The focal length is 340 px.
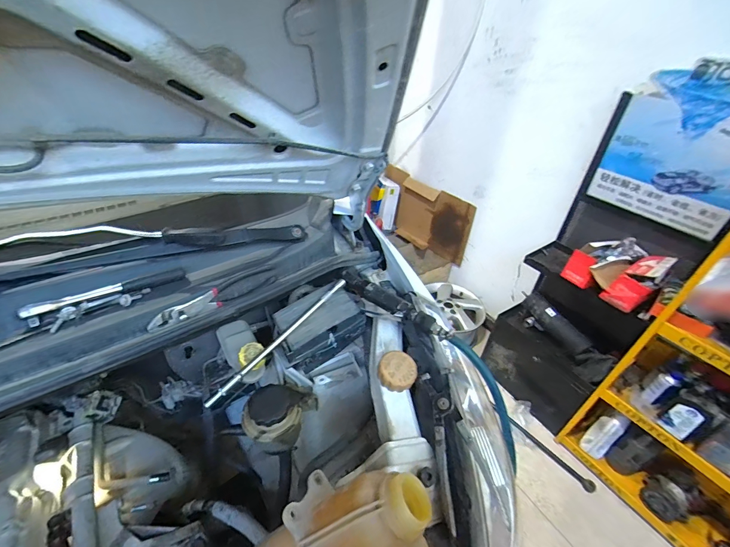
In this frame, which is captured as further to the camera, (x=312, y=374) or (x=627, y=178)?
(x=627, y=178)

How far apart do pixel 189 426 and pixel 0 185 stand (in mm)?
929

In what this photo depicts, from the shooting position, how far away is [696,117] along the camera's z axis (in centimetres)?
107.1

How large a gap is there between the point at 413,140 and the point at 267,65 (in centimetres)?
202.4

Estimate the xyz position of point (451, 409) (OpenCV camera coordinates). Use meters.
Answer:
(0.129, 0.202, 0.502)

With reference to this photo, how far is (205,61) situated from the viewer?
0.333m

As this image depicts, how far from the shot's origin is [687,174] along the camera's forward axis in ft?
3.939

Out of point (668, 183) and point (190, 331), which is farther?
point (668, 183)

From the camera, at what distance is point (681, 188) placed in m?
1.239

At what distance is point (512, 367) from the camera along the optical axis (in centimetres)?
181.6

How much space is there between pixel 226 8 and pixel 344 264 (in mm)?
444

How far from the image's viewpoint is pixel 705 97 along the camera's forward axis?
1.040 m

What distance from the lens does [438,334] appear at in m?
0.556

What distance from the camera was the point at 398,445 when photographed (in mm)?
488

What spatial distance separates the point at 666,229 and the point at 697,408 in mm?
674

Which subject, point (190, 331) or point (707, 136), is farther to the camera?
point (707, 136)

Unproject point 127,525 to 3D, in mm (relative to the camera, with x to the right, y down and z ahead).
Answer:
(-383, 407, 543)

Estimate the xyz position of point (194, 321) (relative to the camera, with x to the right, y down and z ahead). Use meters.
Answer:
(-0.252, 0.071, 0.497)

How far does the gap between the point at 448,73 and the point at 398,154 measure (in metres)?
0.658

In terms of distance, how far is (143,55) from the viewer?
0.962 ft

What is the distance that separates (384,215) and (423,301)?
1.914 m

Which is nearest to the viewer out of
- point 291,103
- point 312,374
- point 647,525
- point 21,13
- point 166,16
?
point 21,13

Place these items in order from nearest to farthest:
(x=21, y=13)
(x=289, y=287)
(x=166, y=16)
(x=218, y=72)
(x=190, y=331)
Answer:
(x=21, y=13)
(x=166, y=16)
(x=218, y=72)
(x=190, y=331)
(x=289, y=287)
